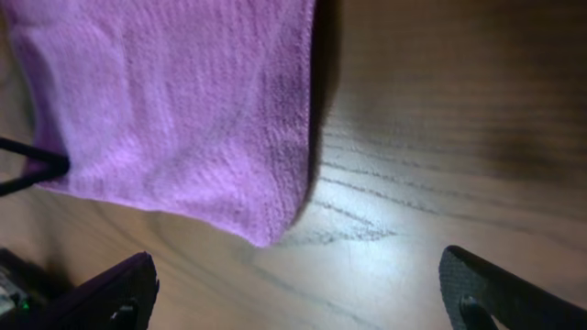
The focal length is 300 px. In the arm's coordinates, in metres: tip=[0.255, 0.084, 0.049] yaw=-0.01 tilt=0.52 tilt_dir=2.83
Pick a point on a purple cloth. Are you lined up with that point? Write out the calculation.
Purple cloth: at (170, 79)
Where the gripper would land: (353, 201)
Offset right in the image: about -0.124 m
Offset up in the image: about 0.059 m
Image right, in the arm's axes = (cos(yaw), sin(yaw)) = (cos(-0.01), sin(-0.01)) = (1.000, -0.010)
Image up, in the arm's axes = (-sin(yaw), cos(yaw)) = (0.010, 1.000)
Move = offset right * image right + offset up * image up = -0.124 * (1.000, -0.010) + 0.059 * (0.010, 1.000) = (-0.123, 0.060) m
New position = tip + move = (0.255, 0.084) + (-0.123, 0.060) = (0.132, 0.144) m
Length of the move = sqrt((-0.123)^2 + 0.060^2) = 0.137 m
Lined up (within 0.02 m)? 0.137 >= 0.02, so no
